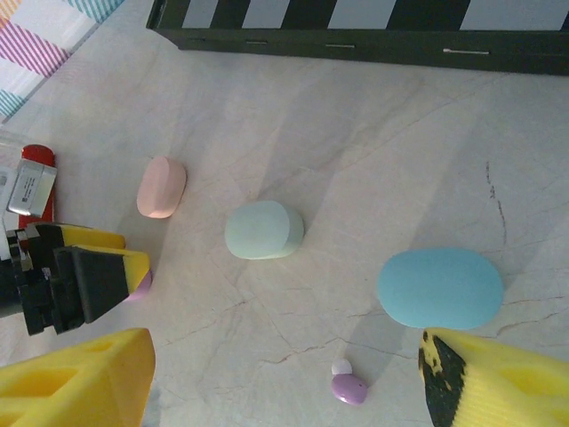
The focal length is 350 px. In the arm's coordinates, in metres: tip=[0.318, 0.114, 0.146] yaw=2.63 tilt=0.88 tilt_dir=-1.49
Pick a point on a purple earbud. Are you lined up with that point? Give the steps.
Purple earbud: pixel (348, 387)
Spot straight below the gripper: (404, 321)
Error right in the picture ≈ -0.040 m
Error up in the picture ≈ -0.040 m
Picture right, in the arm's axes = (cos(yaw), sin(yaw)) = (cos(2.63), sin(2.63)) = (-0.872, 0.490)
Picture up, in the arm's axes = (-sin(yaw), cos(yaw)) = (-0.490, -0.872)
Move = error right × picture right + error up × picture up = -0.040 × (-0.872, 0.490) + (-0.040) × (-0.490, -0.872) = (0.054, 0.015) m
New position = tip + move = (0.318, 0.114) + (0.054, 0.015) = (0.372, 0.129) m
Distance to move = √(0.054² + 0.015²) = 0.056 m
Lined up (within 0.02 m)? 0.056 ≥ 0.02, so no
